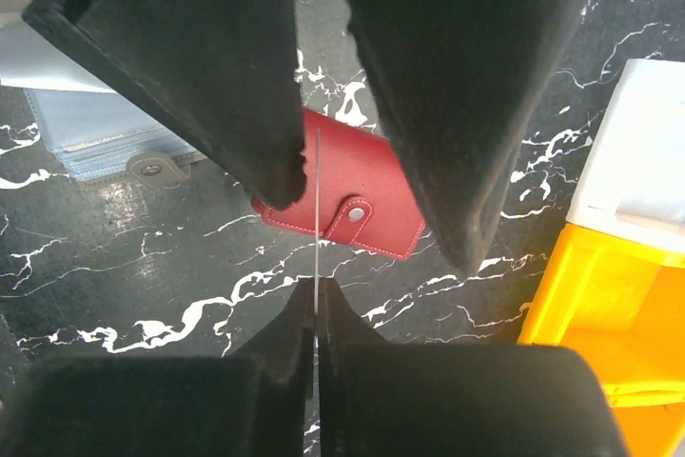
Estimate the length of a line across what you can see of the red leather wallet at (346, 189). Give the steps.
True size ≈ 6.9 cm
Edges: (327, 239), (369, 134)
Apparent size = √((369 - 327)² + (239 - 134)²) = 113 px
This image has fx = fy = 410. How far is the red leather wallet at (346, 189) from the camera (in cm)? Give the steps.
Depth = focal length · true size / apparent size = 410 · 6.9 / 113 = 25.0 cm
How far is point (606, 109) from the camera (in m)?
0.323
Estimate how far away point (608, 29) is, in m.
0.299
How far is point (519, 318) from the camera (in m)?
0.377
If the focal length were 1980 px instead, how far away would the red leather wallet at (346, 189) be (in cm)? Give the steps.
Depth = focal length · true size / apparent size = 1980 · 6.9 / 113 = 120.9 cm
